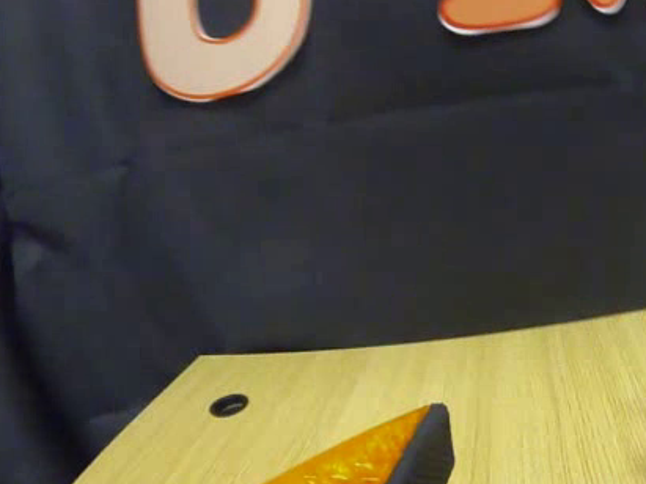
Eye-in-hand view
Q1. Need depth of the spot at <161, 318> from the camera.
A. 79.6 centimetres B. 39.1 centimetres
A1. A

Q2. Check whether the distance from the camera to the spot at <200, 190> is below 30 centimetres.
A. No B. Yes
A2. A

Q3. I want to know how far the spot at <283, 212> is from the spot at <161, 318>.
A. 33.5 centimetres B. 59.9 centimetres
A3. A

